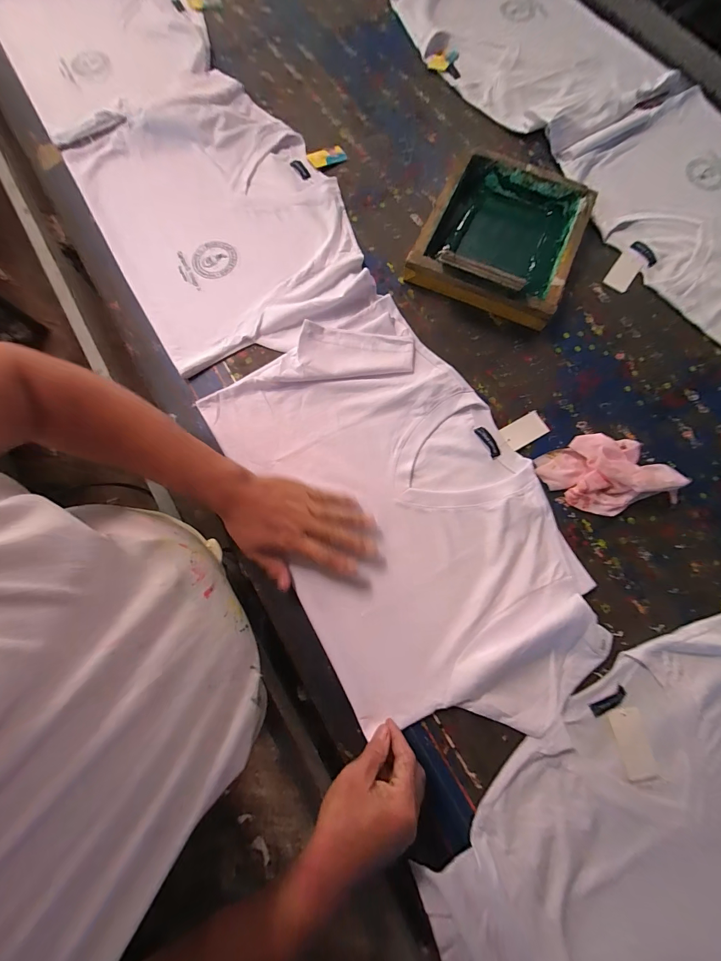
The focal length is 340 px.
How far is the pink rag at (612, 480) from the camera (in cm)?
47.1
